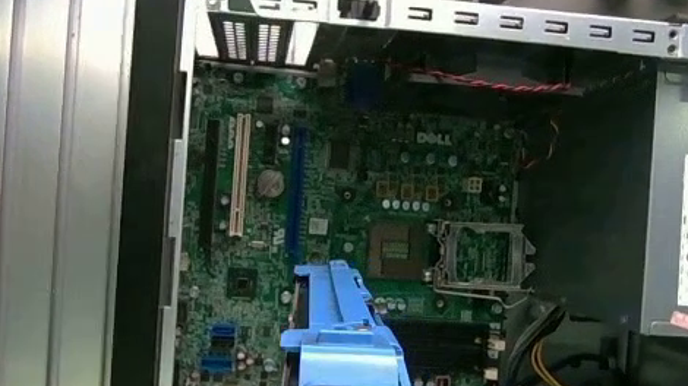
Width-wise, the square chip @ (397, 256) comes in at 4.3 cm.
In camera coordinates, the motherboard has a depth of 41.8 cm.
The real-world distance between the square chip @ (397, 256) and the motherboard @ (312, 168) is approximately 8.9 cm.
